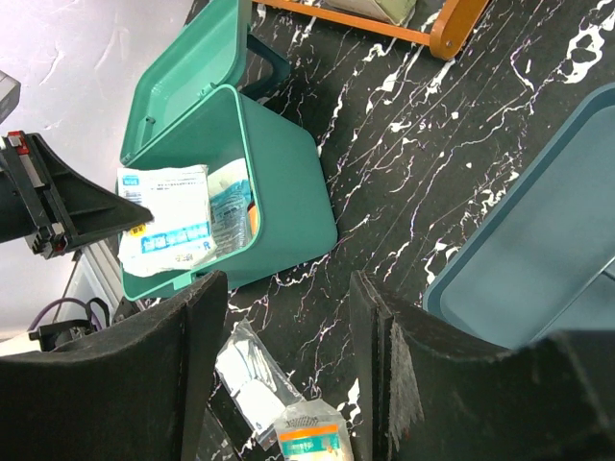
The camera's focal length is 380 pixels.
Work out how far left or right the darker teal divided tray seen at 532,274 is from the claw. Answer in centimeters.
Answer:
Roughly 18.0 centimeters right for the darker teal divided tray seen at 532,274.
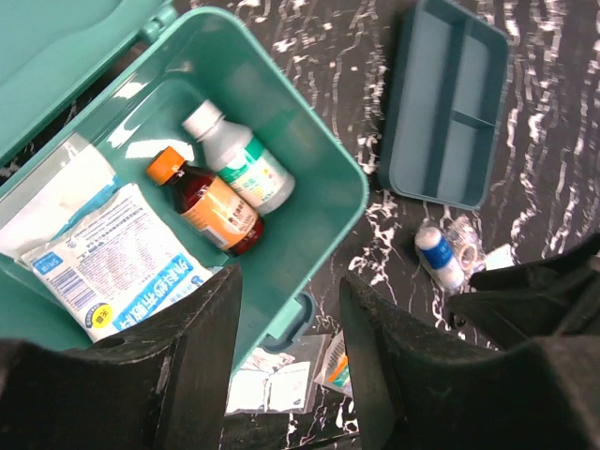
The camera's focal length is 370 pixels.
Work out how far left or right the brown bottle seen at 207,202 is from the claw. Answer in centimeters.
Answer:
Roughly 6.4 centimeters left for the brown bottle seen at 207,202.
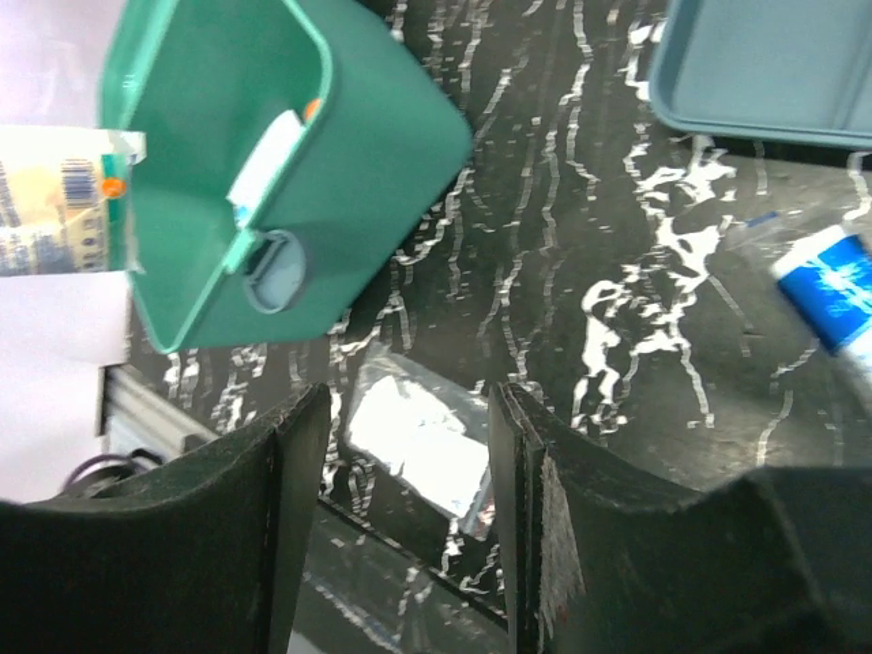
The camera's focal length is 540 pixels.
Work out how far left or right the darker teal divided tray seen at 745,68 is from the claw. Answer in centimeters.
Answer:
Roughly 15.1 centimeters right for the darker teal divided tray seen at 745,68.
